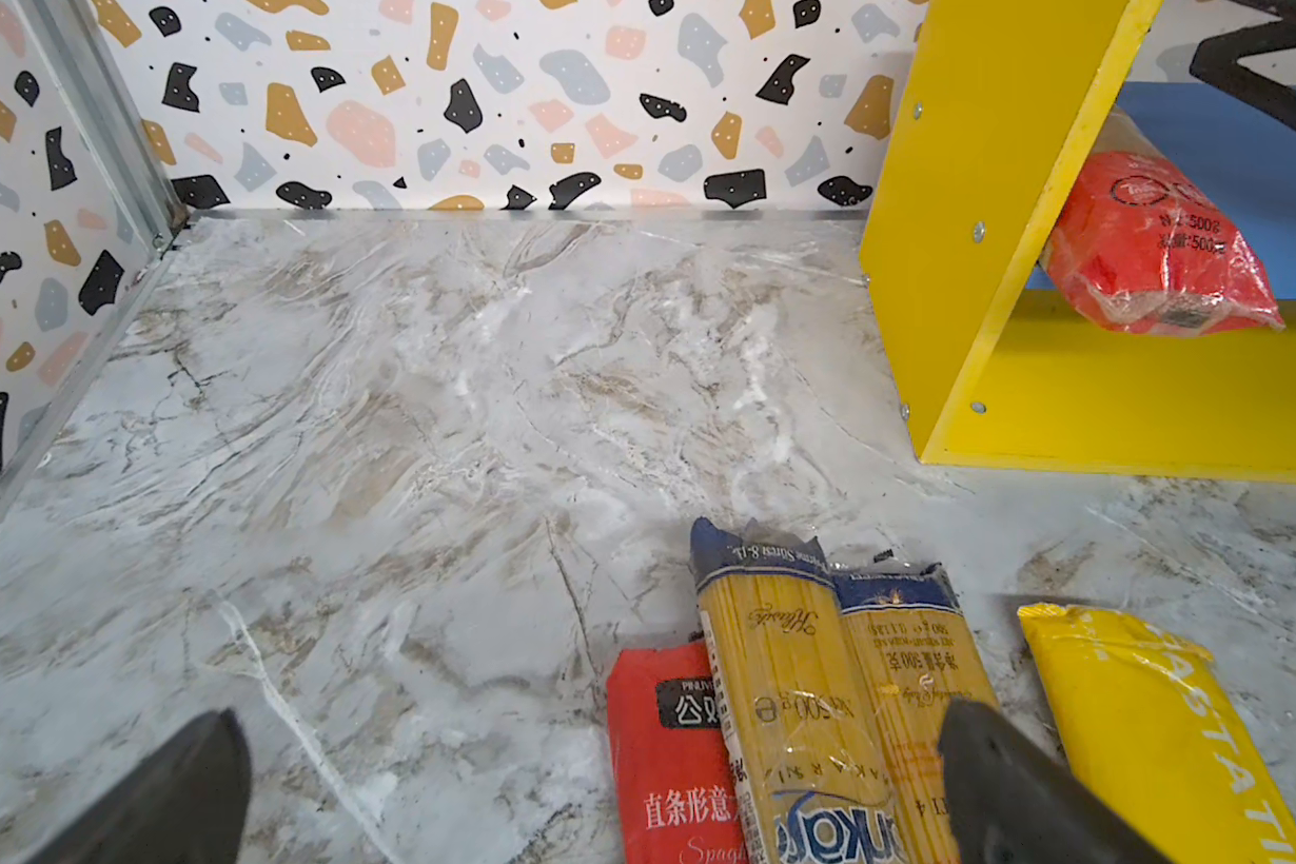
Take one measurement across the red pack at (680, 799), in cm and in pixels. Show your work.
Physical span ≈ 4.7 cm
Edges: (620, 808), (733, 793)
Apparent span = √((733 − 620)² + (808 − 793)²) = 114 px
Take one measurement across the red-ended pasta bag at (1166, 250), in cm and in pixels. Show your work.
Physical span ≈ 6.8 cm
Edges: (1094, 323), (1213, 204)
Apparent span = √((1213 − 1094)² + (323 − 204)²) = 168 px
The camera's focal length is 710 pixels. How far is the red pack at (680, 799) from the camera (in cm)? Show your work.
Depth = focal length × physical span / apparent span = 710 × 4.7 / 114 = 29.3 cm
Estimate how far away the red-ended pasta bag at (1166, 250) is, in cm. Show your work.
Depth = focal length × physical span / apparent span = 710 × 6.8 / 168 = 28.7 cm
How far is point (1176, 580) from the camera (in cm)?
38.9
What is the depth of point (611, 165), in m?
0.640
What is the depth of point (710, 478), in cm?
43.7
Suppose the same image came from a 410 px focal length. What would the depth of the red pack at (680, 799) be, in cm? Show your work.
Depth = focal length × physical span / apparent span = 410 × 4.7 / 114 = 16.9 cm
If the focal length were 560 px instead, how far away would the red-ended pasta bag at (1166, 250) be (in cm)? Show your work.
Depth = focal length × physical span / apparent span = 560 × 6.8 / 168 = 22.7 cm
